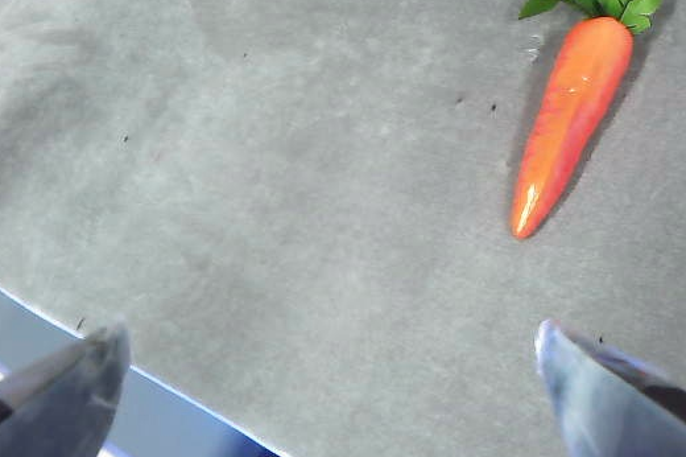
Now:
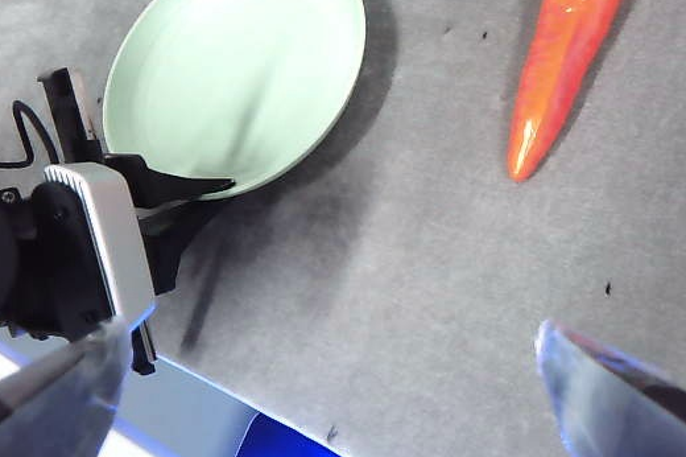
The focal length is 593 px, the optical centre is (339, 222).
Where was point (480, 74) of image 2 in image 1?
[488, 141]
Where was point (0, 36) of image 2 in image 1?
[35, 73]
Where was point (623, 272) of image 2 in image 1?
[614, 328]
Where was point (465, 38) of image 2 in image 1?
[475, 108]
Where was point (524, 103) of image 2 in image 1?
[528, 169]
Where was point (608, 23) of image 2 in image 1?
[606, 104]
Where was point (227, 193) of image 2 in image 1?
moved
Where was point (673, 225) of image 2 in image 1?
[661, 287]
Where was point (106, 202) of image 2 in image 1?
moved
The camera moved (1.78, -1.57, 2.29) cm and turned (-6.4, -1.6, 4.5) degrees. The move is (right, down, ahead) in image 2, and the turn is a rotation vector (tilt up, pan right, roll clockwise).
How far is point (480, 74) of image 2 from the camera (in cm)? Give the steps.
In image 1: (488, 141)
Lens distortion: small
With the camera's turn undone = (488, 141) rotated by (6.4, 1.6, -4.5) degrees = (500, 59)
Shift in x = 500 − 480 = 20 px
Pixels from centre = 500 − 339 = 161 px
Depth = (focal length × move right − pixels from centre × move ahead) ÷ shift = (593 × 1.78 − 161 × 2.29) ÷ 20 = (1055.54 − 368.69) ÷ 20 = 686.85 ÷ 20 = 34.3 cm
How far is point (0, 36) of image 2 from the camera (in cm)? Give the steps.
In image 1: (35, 73)
Lens distortion: small
With the camera's turn undone = (35, 73) rotated by (6.4, 1.6, -4.5) degrees = (33, 28)
Shift in x = 33 − 0 = 33 px
Pixels from centre = 33 − 339 = -306 px
Depth = (focal length × move right − pixels from centre × move ahead) ÷ shift = (593 × 1.78 − (-306) × 2.29) ÷ 33 = (1055.54 − (-700.74)) ÷ 33 = 1756.28 ÷ 33 = 53.2 cm
